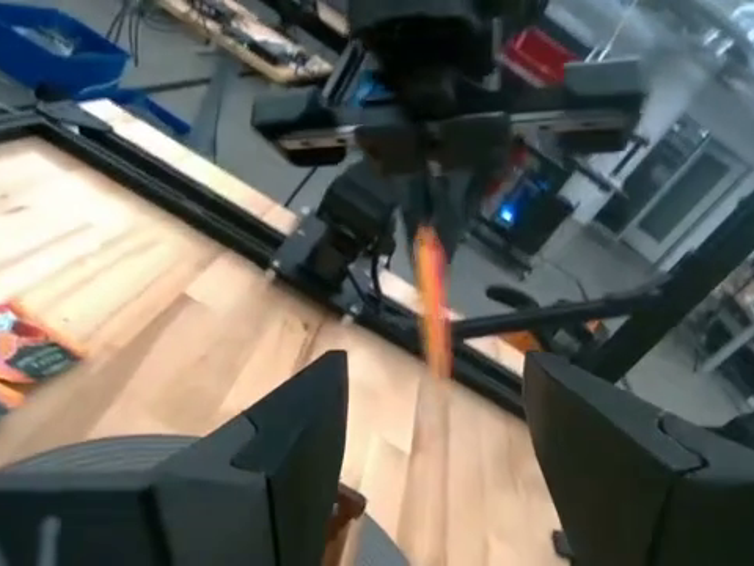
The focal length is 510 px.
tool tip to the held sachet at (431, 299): 11.5 centimetres
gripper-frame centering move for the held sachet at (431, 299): right: 0.6 centimetres; down: 2.6 centimetres
